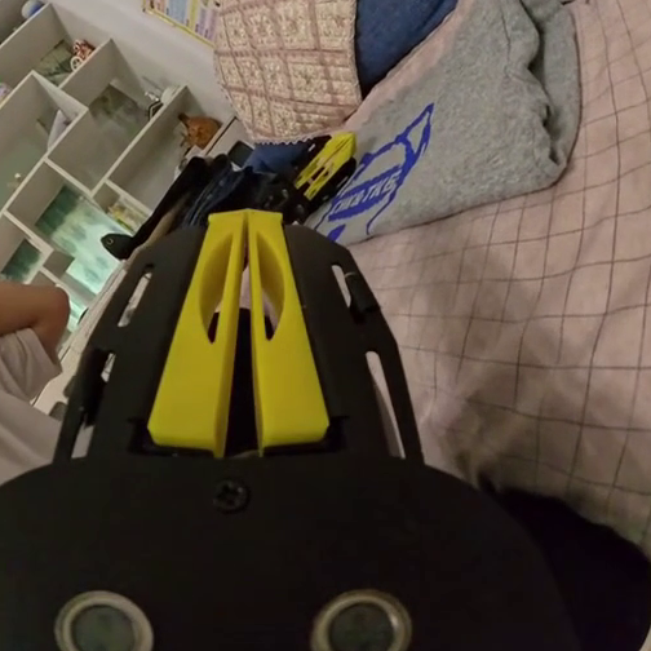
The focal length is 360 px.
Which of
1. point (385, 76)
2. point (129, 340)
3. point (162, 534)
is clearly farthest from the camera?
point (385, 76)

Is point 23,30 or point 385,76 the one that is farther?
point 23,30

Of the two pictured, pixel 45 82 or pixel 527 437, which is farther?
pixel 45 82

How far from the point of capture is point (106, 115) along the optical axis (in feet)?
7.572

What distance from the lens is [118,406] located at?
62 mm

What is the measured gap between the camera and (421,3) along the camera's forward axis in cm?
63.1

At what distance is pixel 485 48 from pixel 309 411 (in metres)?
0.397

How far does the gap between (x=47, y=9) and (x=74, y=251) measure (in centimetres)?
206.0

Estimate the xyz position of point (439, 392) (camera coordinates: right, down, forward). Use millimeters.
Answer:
(77, 47, 245)

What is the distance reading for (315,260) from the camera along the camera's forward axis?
9.7 cm

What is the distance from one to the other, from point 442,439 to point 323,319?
0.184m

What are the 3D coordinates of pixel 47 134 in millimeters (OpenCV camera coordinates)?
(-2222, -1400, 2010)

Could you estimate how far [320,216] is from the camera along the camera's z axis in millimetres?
690

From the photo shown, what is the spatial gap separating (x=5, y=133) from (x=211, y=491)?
3.149m

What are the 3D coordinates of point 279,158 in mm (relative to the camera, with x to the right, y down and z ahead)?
(-193, -740, 1483)

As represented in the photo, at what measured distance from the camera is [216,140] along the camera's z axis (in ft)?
6.962

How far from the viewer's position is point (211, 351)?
0.244 ft

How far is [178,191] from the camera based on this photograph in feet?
3.829

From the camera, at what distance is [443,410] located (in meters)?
0.238

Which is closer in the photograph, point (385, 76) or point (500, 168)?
point (500, 168)

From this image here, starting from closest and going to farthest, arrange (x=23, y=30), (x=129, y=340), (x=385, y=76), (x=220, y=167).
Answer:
(x=129, y=340) → (x=385, y=76) → (x=220, y=167) → (x=23, y=30)

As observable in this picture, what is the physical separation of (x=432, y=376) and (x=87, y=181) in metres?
2.889

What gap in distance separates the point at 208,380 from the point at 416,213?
312mm
